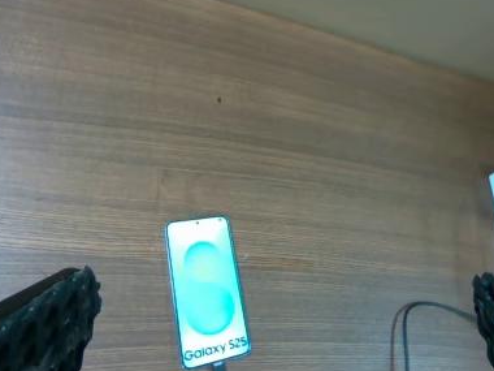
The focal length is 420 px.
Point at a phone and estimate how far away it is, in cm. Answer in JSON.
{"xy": [209, 313], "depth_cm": 42.8}
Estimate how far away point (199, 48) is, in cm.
57.4
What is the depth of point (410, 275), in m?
0.556
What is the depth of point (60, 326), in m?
0.085
